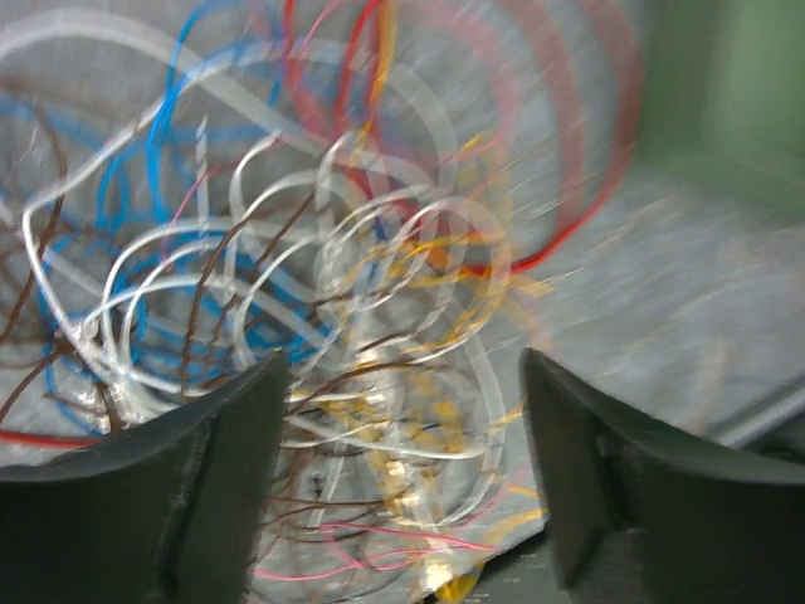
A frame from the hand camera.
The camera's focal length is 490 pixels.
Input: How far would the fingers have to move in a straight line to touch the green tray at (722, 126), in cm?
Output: 21.2 centimetres
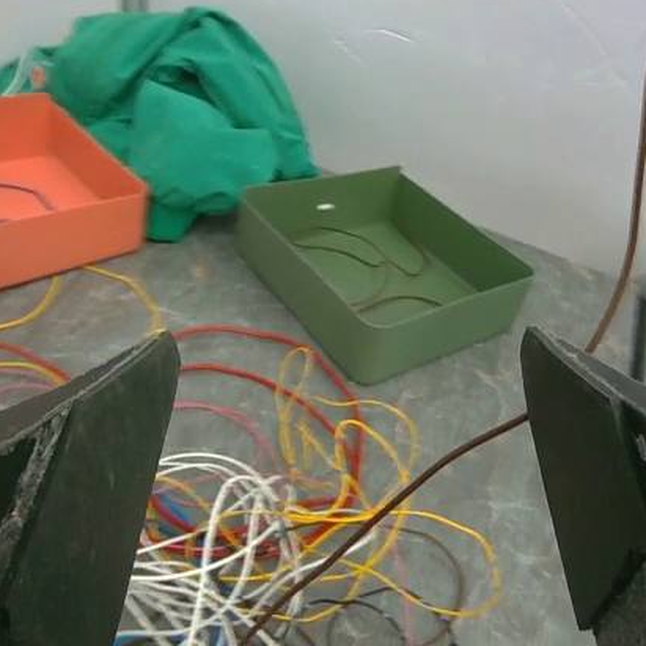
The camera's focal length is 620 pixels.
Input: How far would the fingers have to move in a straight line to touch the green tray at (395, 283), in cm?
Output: 42.4 centimetres
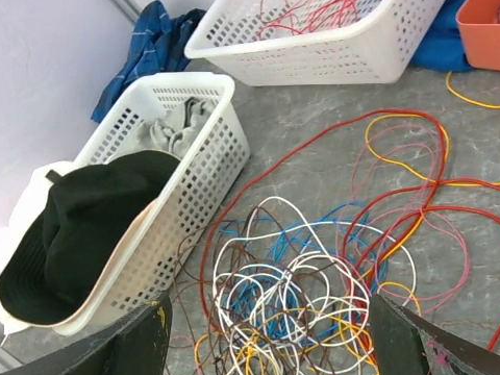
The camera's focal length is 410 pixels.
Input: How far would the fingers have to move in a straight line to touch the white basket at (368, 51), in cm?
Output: 33.8 centimetres
